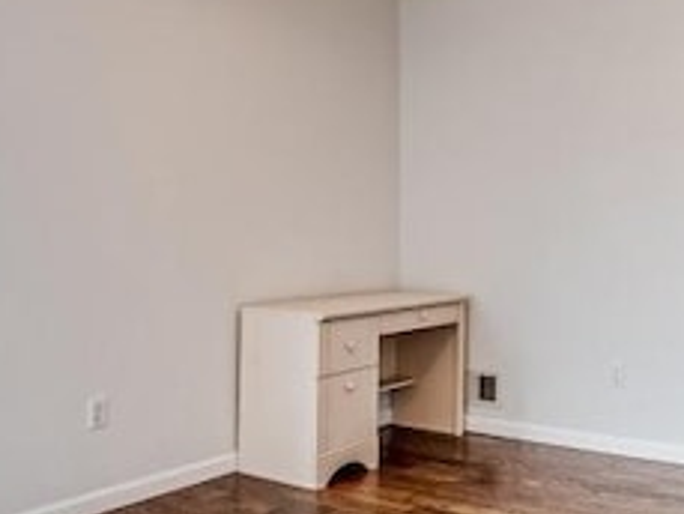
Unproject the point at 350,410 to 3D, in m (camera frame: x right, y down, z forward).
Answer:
(0.07, 0.64, 3.90)

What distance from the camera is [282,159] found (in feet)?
14.0

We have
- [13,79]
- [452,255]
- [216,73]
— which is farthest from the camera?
[452,255]

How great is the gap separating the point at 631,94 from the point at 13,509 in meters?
2.96

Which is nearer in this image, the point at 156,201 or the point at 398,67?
the point at 156,201

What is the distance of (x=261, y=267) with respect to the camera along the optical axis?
4.20 metres

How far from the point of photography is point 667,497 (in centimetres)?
340

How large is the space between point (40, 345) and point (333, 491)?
1.22 meters

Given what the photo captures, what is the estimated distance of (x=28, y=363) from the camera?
3411 mm

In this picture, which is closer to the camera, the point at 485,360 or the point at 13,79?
the point at 13,79

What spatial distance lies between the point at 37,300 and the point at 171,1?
1.28 m

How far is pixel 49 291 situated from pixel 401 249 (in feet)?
6.57

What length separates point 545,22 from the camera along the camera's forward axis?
4.29 metres

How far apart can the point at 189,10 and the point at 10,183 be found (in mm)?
1045

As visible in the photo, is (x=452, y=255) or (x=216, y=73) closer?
(x=216, y=73)

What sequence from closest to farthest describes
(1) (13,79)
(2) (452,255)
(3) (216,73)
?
1. (1) (13,79)
2. (3) (216,73)
3. (2) (452,255)

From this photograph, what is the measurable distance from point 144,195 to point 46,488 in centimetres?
111

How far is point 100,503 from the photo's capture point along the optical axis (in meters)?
3.62

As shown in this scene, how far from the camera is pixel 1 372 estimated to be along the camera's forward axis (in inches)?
132

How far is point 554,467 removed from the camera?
12.8 feet

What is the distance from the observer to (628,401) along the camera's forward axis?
4056mm

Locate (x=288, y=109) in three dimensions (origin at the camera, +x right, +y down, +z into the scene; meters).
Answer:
(-0.22, -0.70, 4.30)

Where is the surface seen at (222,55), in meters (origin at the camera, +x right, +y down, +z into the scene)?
(-0.48, -0.87, 3.99)
